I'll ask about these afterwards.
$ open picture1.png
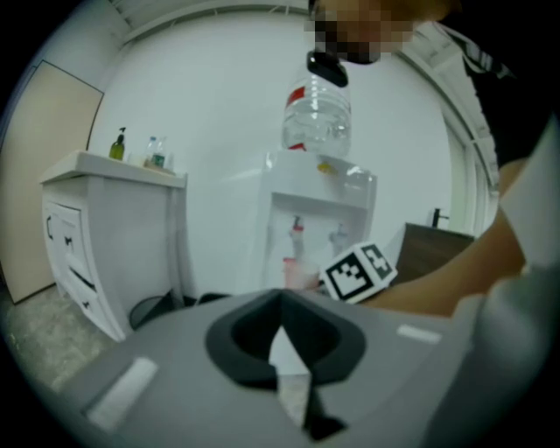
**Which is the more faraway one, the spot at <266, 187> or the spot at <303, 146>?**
the spot at <303, 146>

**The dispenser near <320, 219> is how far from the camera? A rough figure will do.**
about 31 centimetres

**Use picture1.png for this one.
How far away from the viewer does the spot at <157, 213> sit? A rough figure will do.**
about 45 centimetres

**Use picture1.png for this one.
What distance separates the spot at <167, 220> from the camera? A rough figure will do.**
about 53 centimetres

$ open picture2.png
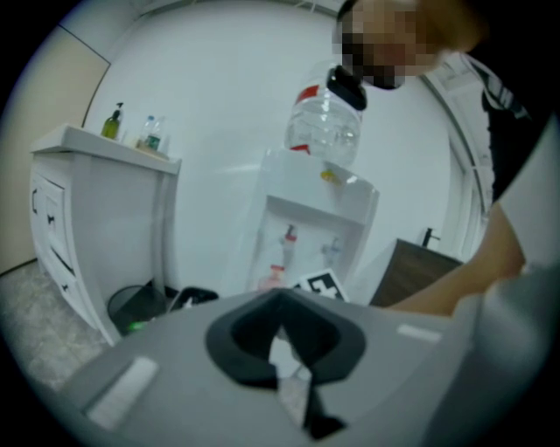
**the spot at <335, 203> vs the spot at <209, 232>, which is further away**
the spot at <209, 232>

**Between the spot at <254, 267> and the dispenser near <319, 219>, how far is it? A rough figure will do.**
about 19 centimetres

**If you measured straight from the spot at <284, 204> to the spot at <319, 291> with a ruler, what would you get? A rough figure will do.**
about 18 centimetres

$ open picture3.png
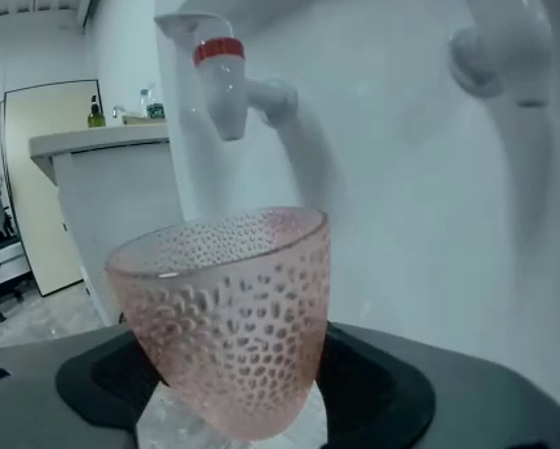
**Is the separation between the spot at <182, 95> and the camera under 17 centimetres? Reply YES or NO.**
YES

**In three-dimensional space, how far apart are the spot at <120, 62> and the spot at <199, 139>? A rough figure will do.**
about 149 centimetres

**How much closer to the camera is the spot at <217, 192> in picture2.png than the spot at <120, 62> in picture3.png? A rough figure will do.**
23 centimetres

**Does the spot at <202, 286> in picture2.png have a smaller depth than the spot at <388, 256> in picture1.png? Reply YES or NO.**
YES

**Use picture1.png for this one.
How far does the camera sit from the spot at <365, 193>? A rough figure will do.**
about 30 centimetres

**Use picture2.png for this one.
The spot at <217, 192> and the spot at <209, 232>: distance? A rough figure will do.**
about 19 centimetres

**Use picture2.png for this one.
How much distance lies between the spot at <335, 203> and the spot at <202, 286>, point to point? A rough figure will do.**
about 73 centimetres

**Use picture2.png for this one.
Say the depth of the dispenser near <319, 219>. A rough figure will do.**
about 29 centimetres

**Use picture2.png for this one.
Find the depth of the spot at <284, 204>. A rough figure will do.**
about 27 centimetres

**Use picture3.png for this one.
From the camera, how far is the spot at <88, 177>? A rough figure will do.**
about 35 centimetres

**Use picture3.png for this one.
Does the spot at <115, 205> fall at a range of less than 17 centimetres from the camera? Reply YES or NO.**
NO

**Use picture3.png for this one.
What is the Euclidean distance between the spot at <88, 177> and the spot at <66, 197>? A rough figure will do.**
about 8 centimetres

